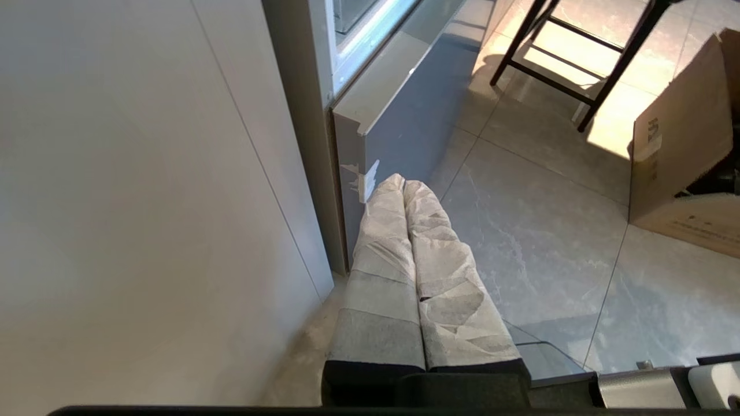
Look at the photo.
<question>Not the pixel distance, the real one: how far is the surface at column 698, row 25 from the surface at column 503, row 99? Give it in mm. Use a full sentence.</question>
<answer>Taking depth into account, the surface at column 698, row 25 and the surface at column 503, row 99 are 1091 millimeters apart.</answer>
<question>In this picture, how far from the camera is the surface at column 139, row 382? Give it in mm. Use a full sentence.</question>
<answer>From where the picture was taken, the surface at column 139, row 382 is about 423 millimeters away.</answer>
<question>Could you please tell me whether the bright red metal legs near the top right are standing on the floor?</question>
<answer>The metal legs standing on the floor there are actually black, not bright red.</answer>
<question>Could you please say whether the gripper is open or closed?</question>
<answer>The gripper is closed, with its two fingers pressed together.</answer>
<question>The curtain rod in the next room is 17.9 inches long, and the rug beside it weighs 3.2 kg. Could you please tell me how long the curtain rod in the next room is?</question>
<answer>The curtain rod in the next room is 17.9 inches long.</answer>
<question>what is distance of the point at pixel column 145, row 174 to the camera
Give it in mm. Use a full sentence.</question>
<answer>The point at pixel column 145, row 174 sits 294 millimeters from the camera.</answer>
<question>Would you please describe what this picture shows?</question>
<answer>A gripper with fingers wrapped in pale tape is pointed towards the edge of a grey panel, with a large pale panel on the left and a cardboard box and black metal legs on a sunlit grey tiled floor to the right.</answer>
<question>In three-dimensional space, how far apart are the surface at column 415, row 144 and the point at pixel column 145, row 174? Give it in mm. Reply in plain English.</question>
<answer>Straight-line distance, the surface at column 415, row 144 to the point at pixel column 145, row 174: 574 millimeters.</answer>
